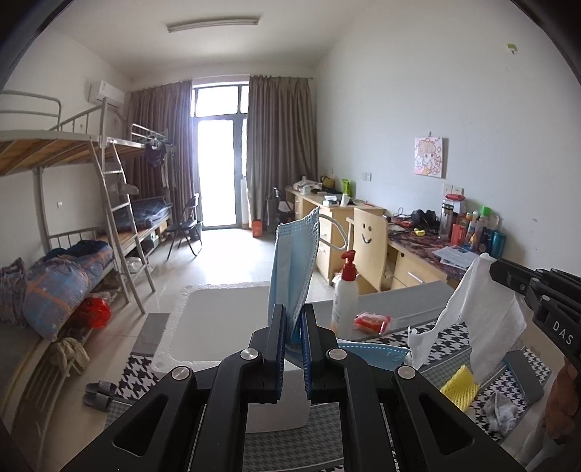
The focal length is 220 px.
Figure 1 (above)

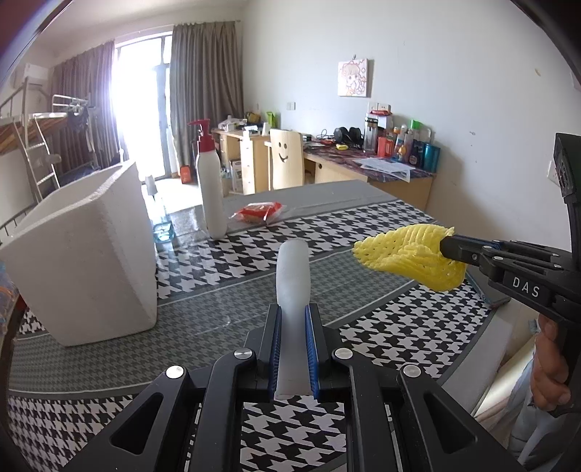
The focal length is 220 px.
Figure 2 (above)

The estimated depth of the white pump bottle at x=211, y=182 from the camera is 0.301 m.
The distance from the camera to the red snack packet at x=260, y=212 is 0.391 m.
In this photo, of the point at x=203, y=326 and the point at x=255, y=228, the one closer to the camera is the point at x=203, y=326.
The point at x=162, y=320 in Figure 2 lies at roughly 0.215 m from the camera.
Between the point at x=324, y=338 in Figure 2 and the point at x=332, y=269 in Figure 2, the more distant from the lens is the point at x=332, y=269 in Figure 2.
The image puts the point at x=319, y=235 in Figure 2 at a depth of 0.368 m.
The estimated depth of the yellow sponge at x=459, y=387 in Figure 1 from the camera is 0.250 m.
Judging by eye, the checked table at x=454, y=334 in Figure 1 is 0.394 m from the camera.
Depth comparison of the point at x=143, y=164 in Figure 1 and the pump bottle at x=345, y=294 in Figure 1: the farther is the point at x=143, y=164 in Figure 1.
